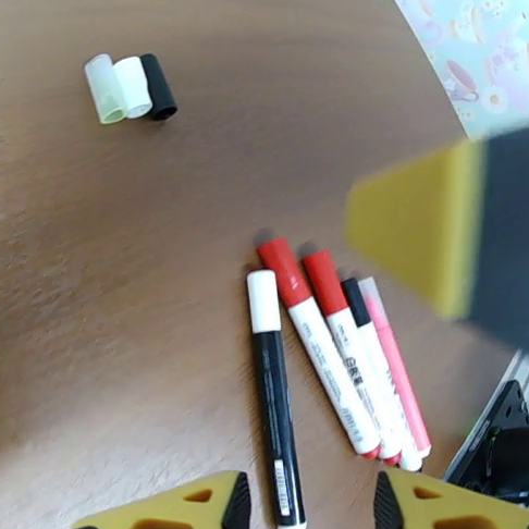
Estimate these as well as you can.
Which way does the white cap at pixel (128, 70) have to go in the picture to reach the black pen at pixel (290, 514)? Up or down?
Down

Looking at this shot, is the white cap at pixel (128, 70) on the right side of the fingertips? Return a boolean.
False

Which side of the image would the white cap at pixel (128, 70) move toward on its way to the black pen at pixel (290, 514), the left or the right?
Right

